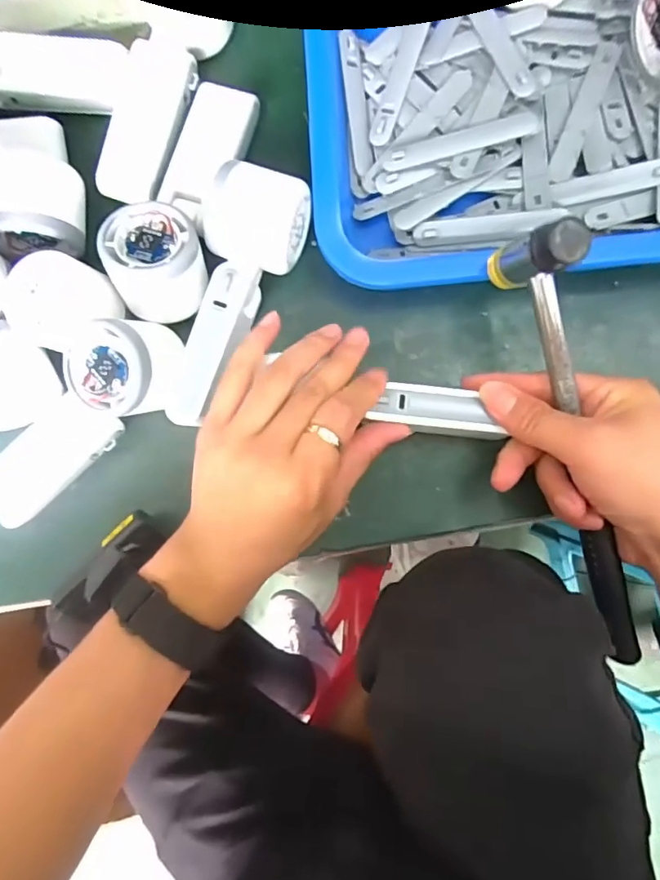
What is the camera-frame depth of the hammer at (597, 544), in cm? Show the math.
Edges: (561, 220), (614, 660)
Real size across the line of sight ~ 24.4 cm
Size in the image = sqrt((614 - 561)**2 + (660 - 220)**2) = 443 px
Focal length ~ 510 px
Depth = focal length * real size / size in the image = 510 * 24.4 / 443 = 28.1 cm
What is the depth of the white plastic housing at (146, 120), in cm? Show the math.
Edges: (170, 41), (124, 203)
Real size across the line of sight ~ 11.5 cm
Size in the image = sqrt((170 - 124)**2 + (203 - 41)**2) = 168 px
Depth = focal length * real size / size in the image = 510 * 11.5 / 168 = 34.9 cm
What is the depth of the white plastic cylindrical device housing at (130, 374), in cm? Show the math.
Edges: (62, 356), (181, 356)
Real size across the line of sight ~ 7.4 cm
Size in the image = 181 - 62 = 119 px
Depth = focal length * real size / size in the image = 510 * 7.4 / 119 = 31.7 cm
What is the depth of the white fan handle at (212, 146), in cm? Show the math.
Edges: (235, 89), (192, 201)
Real size across the line of sight ~ 8.3 cm
Size in the image = sqrt((235 - 192)**2 + (201 - 89)**2) = 120 px
Depth = focal length * real size / size in the image = 510 * 8.3 / 120 = 35.3 cm
